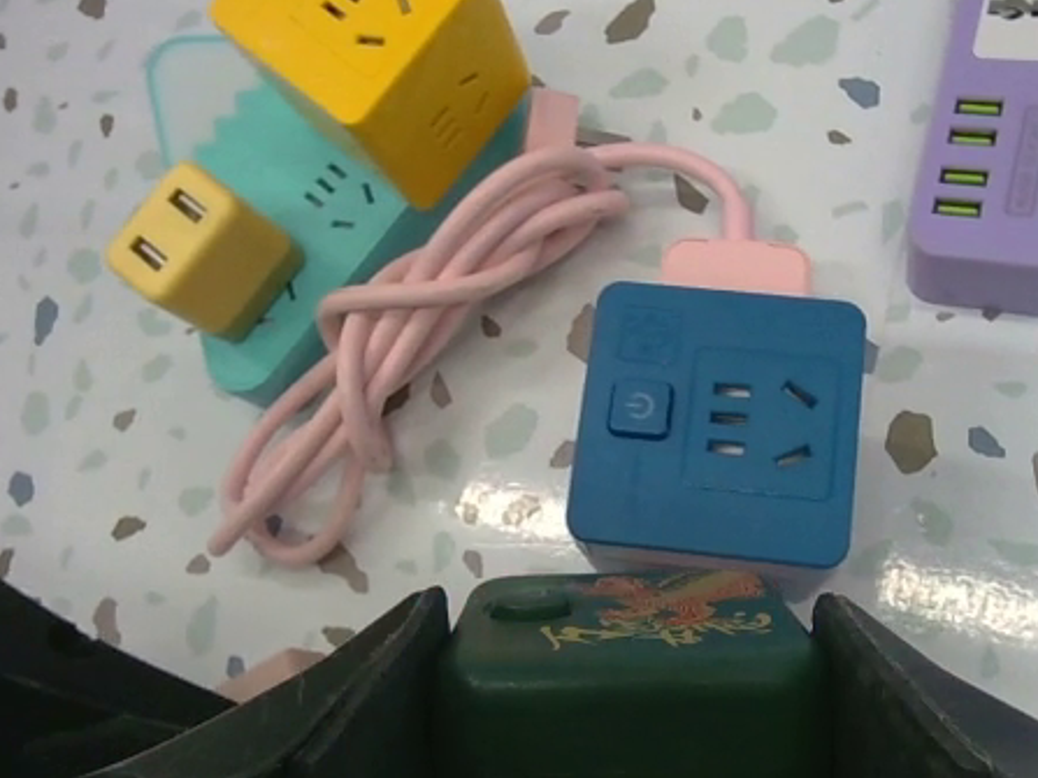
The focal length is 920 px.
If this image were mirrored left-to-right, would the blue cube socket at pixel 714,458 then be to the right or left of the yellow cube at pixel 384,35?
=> left
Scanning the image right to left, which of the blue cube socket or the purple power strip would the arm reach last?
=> the blue cube socket
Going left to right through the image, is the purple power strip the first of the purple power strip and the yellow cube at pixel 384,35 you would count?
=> no
